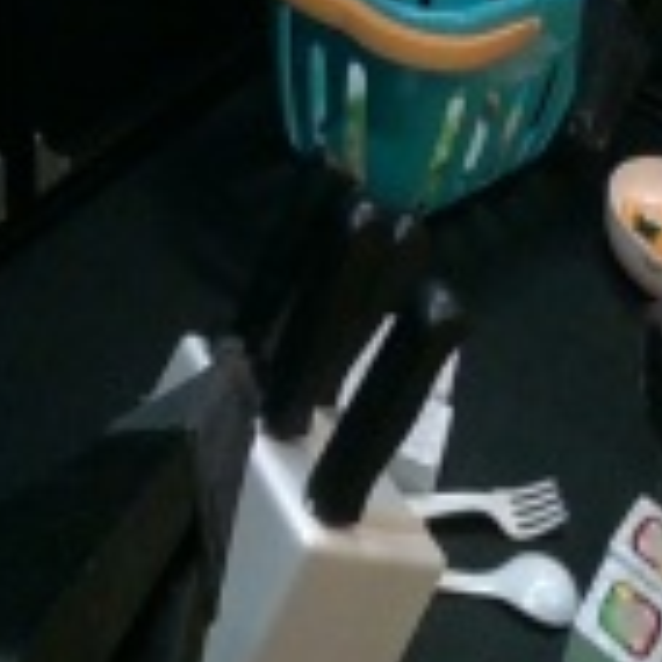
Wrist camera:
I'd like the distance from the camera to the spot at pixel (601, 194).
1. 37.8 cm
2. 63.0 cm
2. 63.0 cm
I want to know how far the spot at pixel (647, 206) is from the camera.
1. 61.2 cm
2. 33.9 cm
1. 61.2 cm
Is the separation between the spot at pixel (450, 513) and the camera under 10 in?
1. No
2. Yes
1. No
